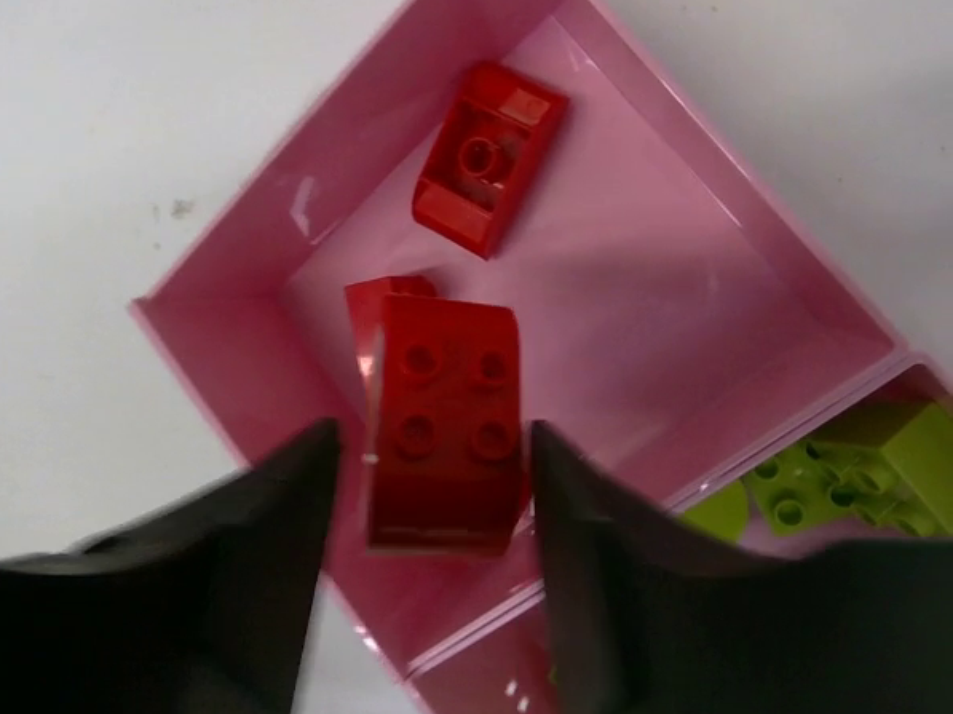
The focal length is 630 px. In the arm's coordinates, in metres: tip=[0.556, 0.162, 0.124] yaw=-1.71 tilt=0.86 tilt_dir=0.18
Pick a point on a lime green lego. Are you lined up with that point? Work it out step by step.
Lime green lego: pixel (891, 449)
Where the gripper would land if lowered straight down: (431, 433)
Error right in the picture ≈ 0.106 m
Error up in the picture ≈ -0.004 m
Picture right, in the arm's axes = (cos(yaw), sin(yaw)) = (cos(-1.71), sin(-1.71)) = (-0.139, -0.990)
Picture up, in the arm's axes = (-sin(yaw), cos(yaw)) = (0.990, -0.139)
Move = error right × picture right + error up × picture up = 0.106 × (-0.139, -0.990) + (-0.004) × (0.990, -0.139) = (-0.019, -0.104) m
Goal = tip + move = (0.556, 0.162) + (-0.019, -0.104) = (0.537, 0.058) m
Length of the move = √((-0.019)² + (-0.104)²) = 0.106 m
Lined up (within 0.02 m)? 0.106 ≥ 0.02, so no
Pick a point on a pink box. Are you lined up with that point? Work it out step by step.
Pink box: pixel (692, 334)
Where the gripper would land if lowered straight down: (431, 433)
Error right in the picture ≈ 0.058 m
Error up in the picture ≈ 0.021 m
Picture right, in the arm's axes = (cos(yaw), sin(yaw)) = (cos(-1.71), sin(-1.71)) = (-0.139, -0.990)
Picture up, in the arm's axes = (-sin(yaw), cos(yaw)) = (0.990, -0.139)
Move = error right × picture right + error up × picture up = 0.058 × (-0.139, -0.990) + 0.021 × (0.990, -0.139) = (0.013, -0.060) m
Goal = tip + move = (0.556, 0.162) + (0.013, -0.060) = (0.569, 0.102) m
Length of the move = √(0.013² + (-0.060)²) = 0.061 m
Lined up (within 0.02 m)? 0.061 ≥ 0.02, so no
